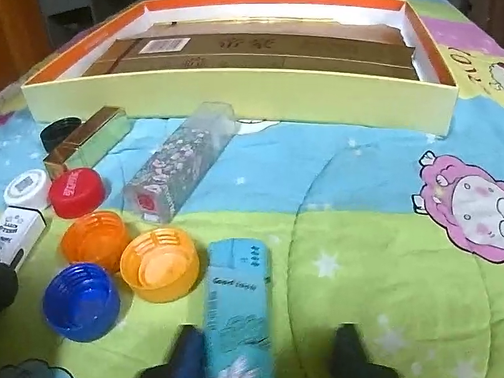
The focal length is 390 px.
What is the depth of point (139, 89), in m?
0.222
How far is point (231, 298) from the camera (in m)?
0.131
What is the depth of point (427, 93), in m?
0.193
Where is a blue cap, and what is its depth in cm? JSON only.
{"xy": [82, 302], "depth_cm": 13.6}
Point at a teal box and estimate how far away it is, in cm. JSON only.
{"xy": [238, 333], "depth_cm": 12.2}
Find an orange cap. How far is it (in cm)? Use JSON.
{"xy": [99, 237], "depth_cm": 15.5}
